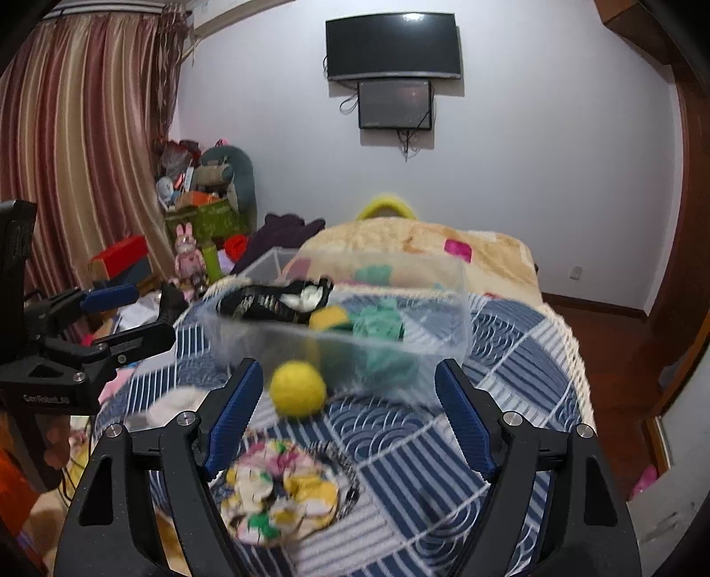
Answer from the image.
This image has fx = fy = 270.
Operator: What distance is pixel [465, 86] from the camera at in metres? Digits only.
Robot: 1.039
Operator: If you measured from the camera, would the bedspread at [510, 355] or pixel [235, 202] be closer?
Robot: bedspread at [510, 355]
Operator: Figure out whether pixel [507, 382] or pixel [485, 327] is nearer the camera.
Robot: pixel [507, 382]
